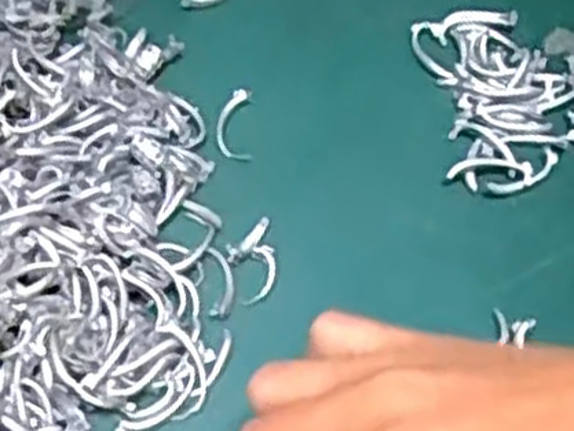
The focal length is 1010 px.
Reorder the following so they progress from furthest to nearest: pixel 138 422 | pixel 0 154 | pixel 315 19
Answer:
pixel 315 19, pixel 0 154, pixel 138 422

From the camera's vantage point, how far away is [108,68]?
1.295ft

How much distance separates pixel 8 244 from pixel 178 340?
64 mm

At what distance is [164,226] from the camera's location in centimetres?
36.1

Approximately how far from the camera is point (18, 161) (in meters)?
0.37

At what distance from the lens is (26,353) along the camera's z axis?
0.32 metres

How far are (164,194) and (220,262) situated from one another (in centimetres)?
3.5

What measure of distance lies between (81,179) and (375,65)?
12.8 cm

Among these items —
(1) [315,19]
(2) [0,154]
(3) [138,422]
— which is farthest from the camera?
(1) [315,19]

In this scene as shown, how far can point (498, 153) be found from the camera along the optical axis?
1.215 ft

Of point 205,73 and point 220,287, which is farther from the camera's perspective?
point 205,73

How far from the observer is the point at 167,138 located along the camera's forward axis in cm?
38.1

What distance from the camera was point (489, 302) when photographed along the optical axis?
1.117 ft

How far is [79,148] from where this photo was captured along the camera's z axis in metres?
0.38

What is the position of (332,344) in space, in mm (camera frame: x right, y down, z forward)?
(13, 37, 288)

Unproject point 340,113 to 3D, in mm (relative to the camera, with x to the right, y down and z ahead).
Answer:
(21, -40, 397)

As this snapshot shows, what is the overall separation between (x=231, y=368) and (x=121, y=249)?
0.06 metres

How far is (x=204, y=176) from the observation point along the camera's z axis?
14.69 inches

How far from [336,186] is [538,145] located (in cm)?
7.6

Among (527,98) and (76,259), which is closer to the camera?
(76,259)

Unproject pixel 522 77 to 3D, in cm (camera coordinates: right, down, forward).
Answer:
(8.9, -5.2, 38.8)

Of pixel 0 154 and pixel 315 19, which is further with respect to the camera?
pixel 315 19

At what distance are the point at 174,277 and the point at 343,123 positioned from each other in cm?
9.7
